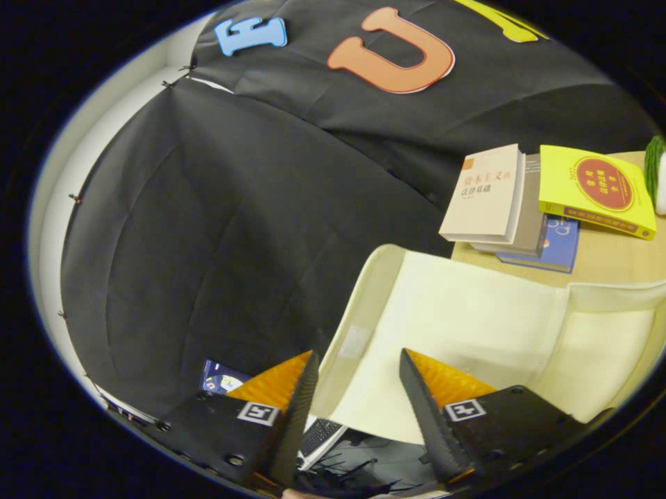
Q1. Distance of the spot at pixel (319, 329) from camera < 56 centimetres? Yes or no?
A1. no

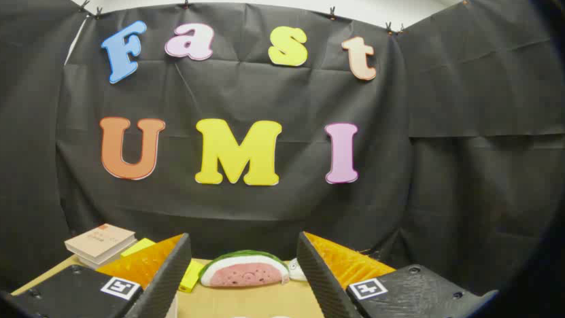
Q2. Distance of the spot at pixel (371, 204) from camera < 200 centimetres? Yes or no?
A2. yes

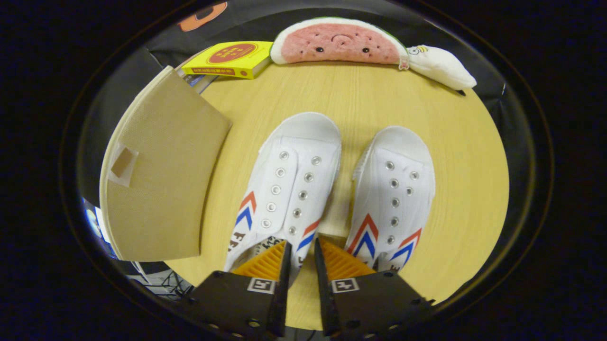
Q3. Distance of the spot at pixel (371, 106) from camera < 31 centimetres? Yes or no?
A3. yes

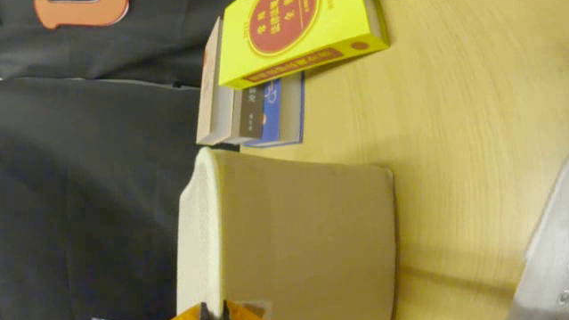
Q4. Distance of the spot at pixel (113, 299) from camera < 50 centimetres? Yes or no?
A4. no

